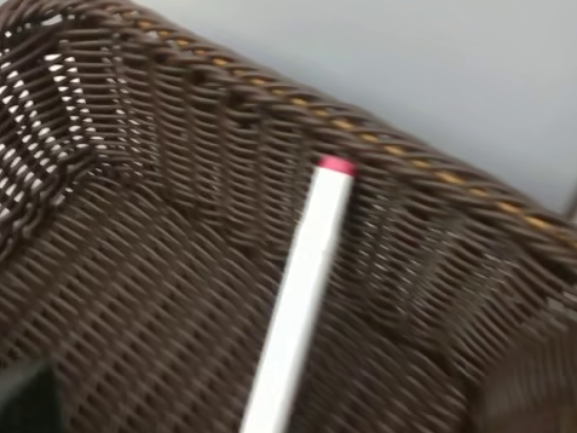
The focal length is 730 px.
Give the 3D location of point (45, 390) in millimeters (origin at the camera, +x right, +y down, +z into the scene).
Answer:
(-38, 27, 115)

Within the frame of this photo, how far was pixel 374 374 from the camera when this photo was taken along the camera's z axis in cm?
40.5

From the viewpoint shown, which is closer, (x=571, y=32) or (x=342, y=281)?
(x=571, y=32)

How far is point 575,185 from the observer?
0.367 m

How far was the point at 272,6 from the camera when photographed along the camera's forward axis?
39.0 centimetres

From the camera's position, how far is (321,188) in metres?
0.339

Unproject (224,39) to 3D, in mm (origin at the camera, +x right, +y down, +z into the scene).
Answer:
(-38, -105, 433)

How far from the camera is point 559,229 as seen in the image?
0.958 feet

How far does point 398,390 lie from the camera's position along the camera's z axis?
401 millimetres

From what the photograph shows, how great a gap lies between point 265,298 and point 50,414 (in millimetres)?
319

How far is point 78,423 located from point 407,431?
178 mm

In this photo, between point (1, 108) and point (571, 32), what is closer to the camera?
point (571, 32)

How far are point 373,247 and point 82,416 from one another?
18.4cm

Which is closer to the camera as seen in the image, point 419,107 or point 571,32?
point 571,32

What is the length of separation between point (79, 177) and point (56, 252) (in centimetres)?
5.4

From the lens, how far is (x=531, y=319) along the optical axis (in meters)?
0.335

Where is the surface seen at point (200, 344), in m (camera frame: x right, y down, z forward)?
(-0.051, 0.073, 0.422)

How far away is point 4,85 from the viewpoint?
1.333ft

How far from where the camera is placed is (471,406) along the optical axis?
387mm

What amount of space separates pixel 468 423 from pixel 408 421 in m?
0.032

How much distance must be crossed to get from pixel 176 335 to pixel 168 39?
168mm
